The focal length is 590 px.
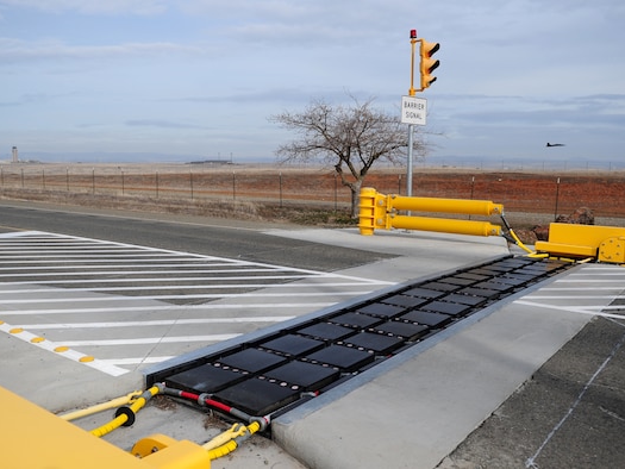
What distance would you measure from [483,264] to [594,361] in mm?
5560

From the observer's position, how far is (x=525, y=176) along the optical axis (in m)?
69.9

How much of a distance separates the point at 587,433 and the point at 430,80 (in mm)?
11308

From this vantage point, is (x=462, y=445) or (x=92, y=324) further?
(x=92, y=324)

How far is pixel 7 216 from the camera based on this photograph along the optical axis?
20519mm

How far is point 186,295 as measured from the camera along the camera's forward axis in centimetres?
844

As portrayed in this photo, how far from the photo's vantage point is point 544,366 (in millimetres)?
5618

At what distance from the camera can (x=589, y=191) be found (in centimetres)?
4755

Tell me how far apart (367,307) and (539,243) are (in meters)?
5.99

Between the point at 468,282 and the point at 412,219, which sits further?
the point at 412,219

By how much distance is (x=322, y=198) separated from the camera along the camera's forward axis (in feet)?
134

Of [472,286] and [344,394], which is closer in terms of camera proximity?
[344,394]

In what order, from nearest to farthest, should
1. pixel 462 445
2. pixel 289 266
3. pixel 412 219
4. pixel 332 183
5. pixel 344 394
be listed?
pixel 462 445 → pixel 344 394 → pixel 289 266 → pixel 412 219 → pixel 332 183

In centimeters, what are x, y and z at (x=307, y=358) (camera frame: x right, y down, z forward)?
(-5, 121, 577)

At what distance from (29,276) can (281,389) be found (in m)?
6.65

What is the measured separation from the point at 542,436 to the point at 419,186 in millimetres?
50586

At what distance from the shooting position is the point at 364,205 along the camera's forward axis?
15.0 metres

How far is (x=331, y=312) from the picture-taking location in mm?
7450

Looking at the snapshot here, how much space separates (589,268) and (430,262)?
112 inches

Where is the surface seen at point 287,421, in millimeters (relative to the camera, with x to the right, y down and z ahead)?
(-180, 1352, 4271)

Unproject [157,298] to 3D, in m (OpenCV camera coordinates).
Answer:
(-2.17, 0.89, 8.27)

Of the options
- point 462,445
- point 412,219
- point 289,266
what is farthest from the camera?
point 412,219

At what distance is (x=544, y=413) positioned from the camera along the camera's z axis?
180 inches
